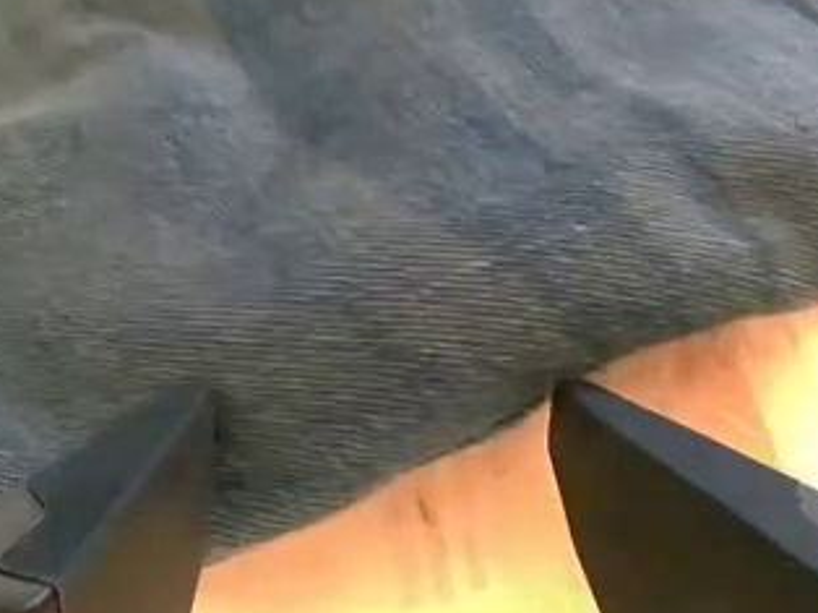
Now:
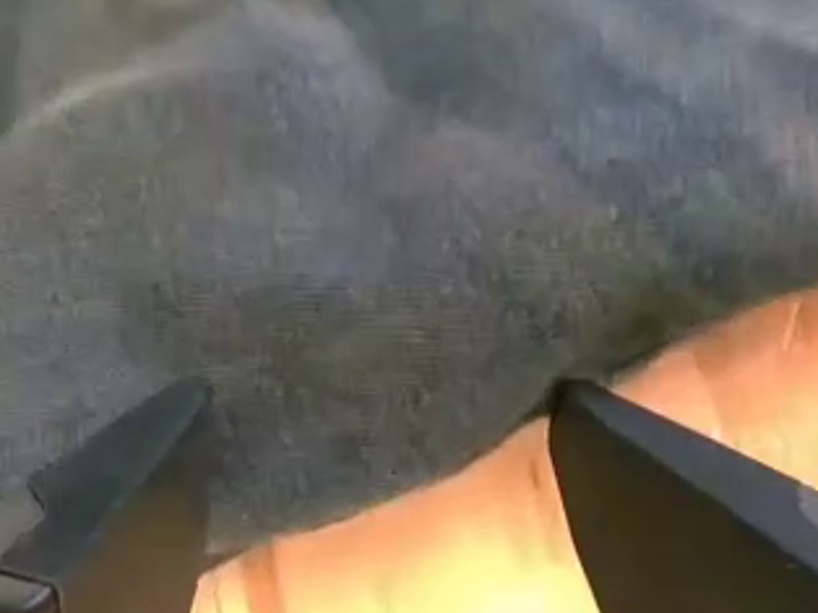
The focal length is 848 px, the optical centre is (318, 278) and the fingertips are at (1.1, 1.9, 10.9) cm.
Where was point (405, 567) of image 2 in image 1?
[297, 598]
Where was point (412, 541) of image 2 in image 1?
[303, 574]
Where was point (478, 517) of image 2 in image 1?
[366, 553]
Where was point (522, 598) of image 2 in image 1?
out of view
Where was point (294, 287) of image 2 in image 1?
[174, 326]
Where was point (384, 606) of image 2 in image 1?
out of view
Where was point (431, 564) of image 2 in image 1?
[322, 595]
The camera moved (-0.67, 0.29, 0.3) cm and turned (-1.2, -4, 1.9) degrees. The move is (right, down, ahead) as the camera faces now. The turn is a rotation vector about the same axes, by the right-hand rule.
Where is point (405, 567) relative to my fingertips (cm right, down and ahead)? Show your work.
In image 1: (297, 598)
Lens distortion: small
Corrected for the turn = (297, 598) rotated by (1.2, 4, -1.9) degrees = (366, 578)
Shift in x = 366 − 405 = -39 px
Pixels from centre = 366 − 318 = 48 px
Depth = (focal length × move right − pixels from centre × move ahead) / shift = (848 × (-0.67) − 48 × 0.3) / (-39) = (-568.16 − 14.4) / (-39) = -582.56 / (-39) = 14.9 cm
Right of the camera = (x − centre x) × depth / focal length = (405 − 318) × 14.9 / 848 = 1.5 cm
Down from the camera = (y − centre y) × depth / focal length = (567 − 278) × 14.9 / 848 = 5.1 cm
Offset = (right, down, depth) − fingertips = (1.5, 5.1, 14.9) − (1.1, 1.9, 10.9) = (0.4, 3.2, 4.0) cm
Between the fingers? no
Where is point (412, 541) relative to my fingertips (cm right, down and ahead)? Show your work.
In image 1: (303, 574)
Lens distortion: small
Corrected for the turn = (303, 574) rotated by (1.2, 4, -1.9) degrees = (372, 554)
Shift in x = 372 − 412 = -40 px
Pixels from centre = 372 − 318 = 54 px
Depth = (focal length × move right − pixels from centre × move ahead) / shift = (848 × (-0.67) − 54 × 0.3) / (-40) = (-568.16 − 16.2) / (-40) = -584.36 / (-40) = 14.6 cm
Right of the camera = (x − centre x) × depth / focal length = (412 − 318) × 14.6 / 848 = 1.6 cm
Down from the camera = (y − centre y) × depth / focal length = (541 − 278) × 14.6 / 848 = 4.5 cm
Offset = (right, down, depth) − fingertips = (1.6, 4.5, 14.6) − (1.1, 1.9, 10.9) = (0.5, 2.6, 3.7) cm
Between the fingers? no
